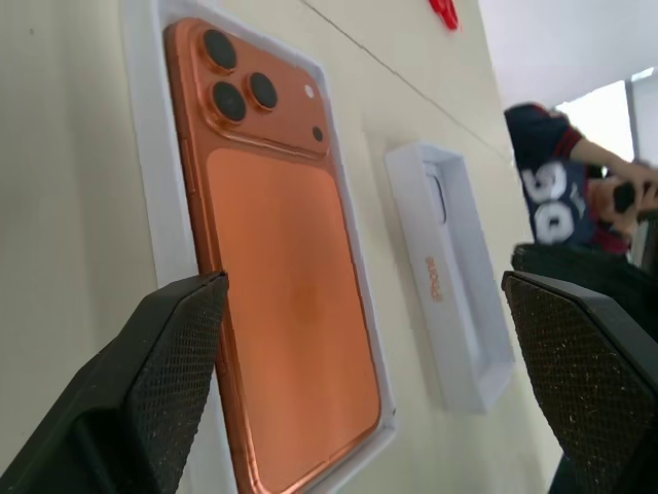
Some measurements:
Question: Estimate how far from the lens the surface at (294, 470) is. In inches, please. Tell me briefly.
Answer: Maybe 4.9in.

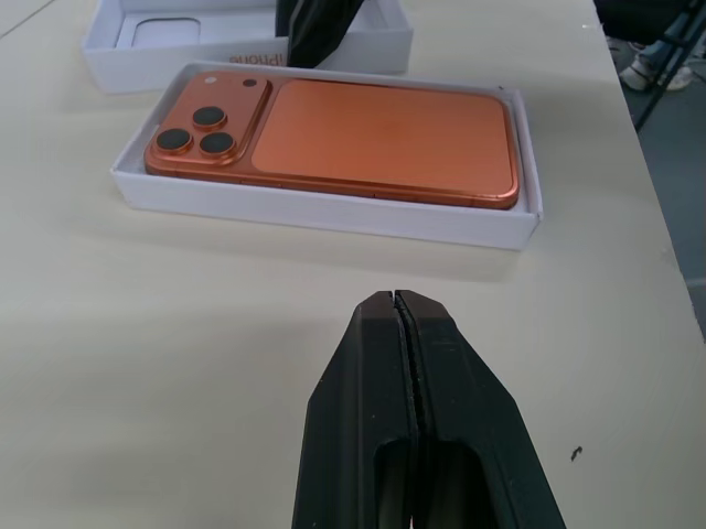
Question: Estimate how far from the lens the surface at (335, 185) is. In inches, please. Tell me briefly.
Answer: Maybe 6.8in.

